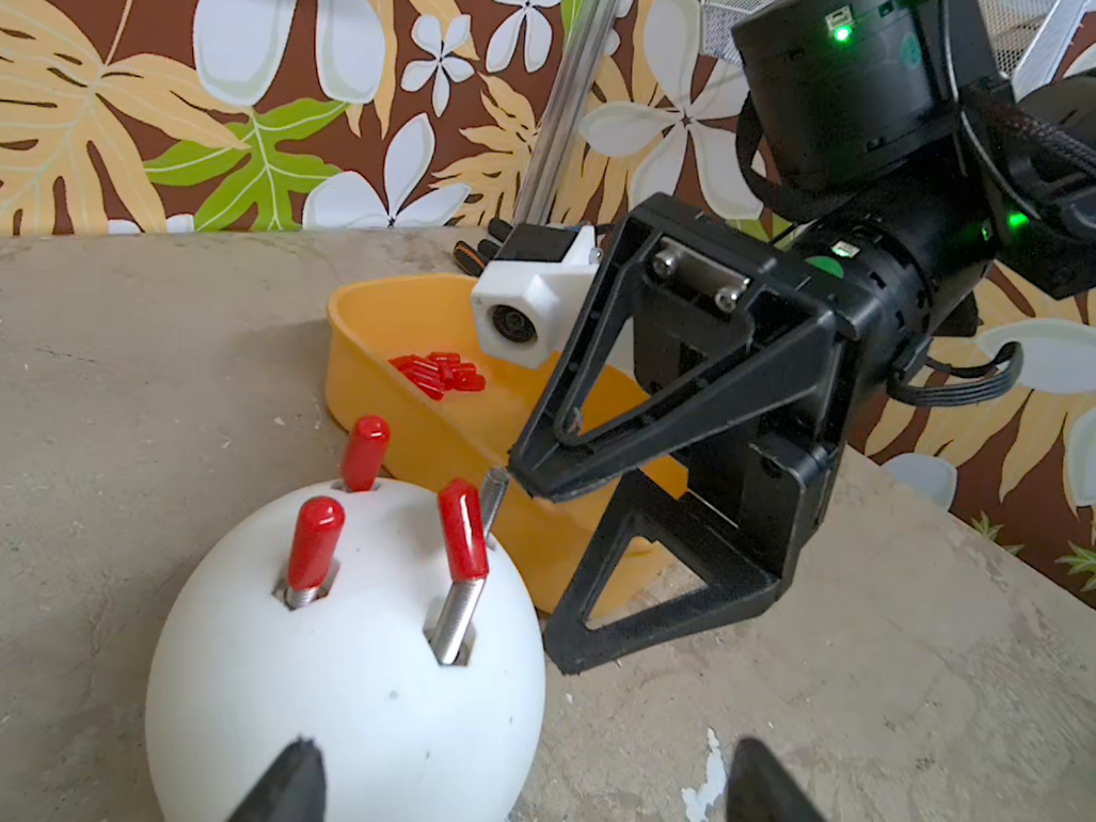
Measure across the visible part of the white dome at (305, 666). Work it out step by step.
True size ~ 10.5 cm
Opposite edges: (187, 580), (508, 813)
Apparent size = sqrt((508 - 187)**2 + (813 - 580)**2) = 397 px
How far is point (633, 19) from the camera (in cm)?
84.9
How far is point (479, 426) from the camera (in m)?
0.483
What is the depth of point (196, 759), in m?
0.177
